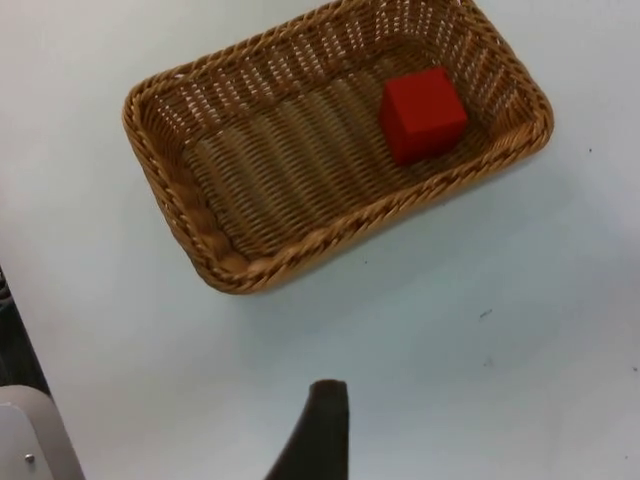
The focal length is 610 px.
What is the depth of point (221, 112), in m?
0.51
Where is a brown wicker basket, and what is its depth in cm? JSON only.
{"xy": [256, 139], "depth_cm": 51.4}
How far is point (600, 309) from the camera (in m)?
0.47
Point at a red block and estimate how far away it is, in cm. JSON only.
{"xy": [423, 115], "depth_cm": 45.9}
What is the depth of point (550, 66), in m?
0.56
